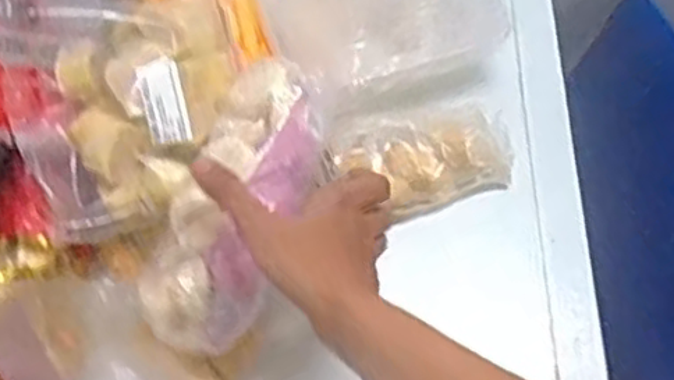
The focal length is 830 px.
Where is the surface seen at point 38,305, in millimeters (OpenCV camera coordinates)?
(-197, 77, 555)

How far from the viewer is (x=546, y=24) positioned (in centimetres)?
85.7

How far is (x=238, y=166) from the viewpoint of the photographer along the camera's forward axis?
58.8 centimetres

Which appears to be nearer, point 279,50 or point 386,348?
point 386,348

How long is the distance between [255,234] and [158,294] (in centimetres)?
10.4

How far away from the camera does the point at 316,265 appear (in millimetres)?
491

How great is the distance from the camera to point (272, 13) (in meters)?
0.742

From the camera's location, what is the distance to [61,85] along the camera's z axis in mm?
624

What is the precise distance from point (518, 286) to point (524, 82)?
0.641 feet

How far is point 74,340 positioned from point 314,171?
20.5 cm

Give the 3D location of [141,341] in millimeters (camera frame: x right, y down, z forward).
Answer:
(-143, 112, 613)

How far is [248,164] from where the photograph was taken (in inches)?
23.28

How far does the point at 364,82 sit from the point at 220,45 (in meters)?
0.118

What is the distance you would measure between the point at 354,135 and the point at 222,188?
0.651 feet

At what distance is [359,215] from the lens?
0.554 meters

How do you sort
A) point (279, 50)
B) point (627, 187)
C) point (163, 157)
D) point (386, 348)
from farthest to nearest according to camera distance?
point (627, 187) > point (279, 50) > point (163, 157) > point (386, 348)

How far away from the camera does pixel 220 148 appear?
0.589m

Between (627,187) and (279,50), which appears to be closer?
(279,50)

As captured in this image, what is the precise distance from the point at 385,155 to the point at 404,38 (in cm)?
10.7

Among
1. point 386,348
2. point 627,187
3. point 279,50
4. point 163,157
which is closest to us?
point 386,348

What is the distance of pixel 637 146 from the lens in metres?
0.973

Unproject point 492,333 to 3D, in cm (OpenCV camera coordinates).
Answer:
(13.3, 12.3, 70.3)

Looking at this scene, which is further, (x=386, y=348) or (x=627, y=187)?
(x=627, y=187)
